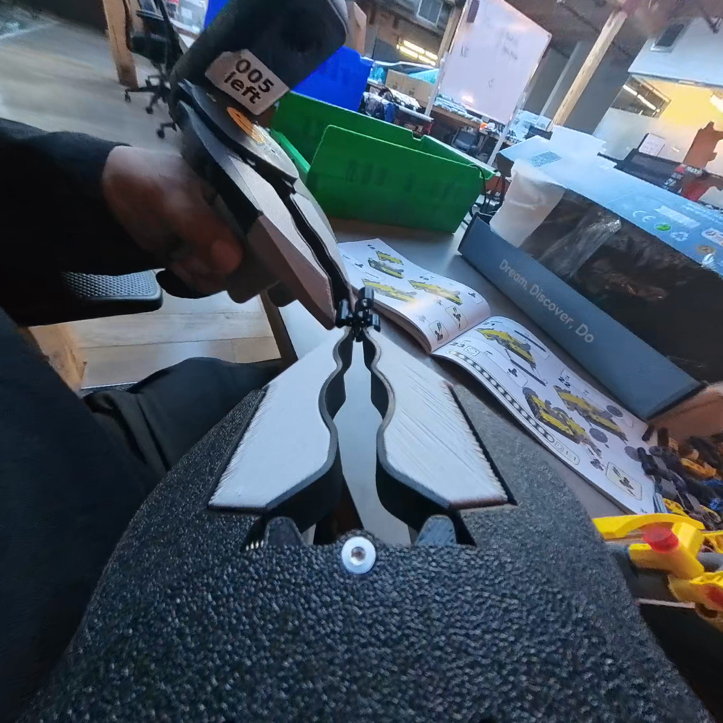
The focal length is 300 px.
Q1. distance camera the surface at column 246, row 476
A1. 69 mm.

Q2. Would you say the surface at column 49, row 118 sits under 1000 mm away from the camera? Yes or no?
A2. No.

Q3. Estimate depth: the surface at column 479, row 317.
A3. 323 mm.

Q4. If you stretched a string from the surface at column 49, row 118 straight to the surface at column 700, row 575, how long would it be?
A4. 3662 mm.

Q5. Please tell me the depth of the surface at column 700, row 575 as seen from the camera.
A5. 87 mm.

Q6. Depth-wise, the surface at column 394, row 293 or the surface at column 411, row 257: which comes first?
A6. The surface at column 394, row 293.

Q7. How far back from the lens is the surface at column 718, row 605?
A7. 81 mm.

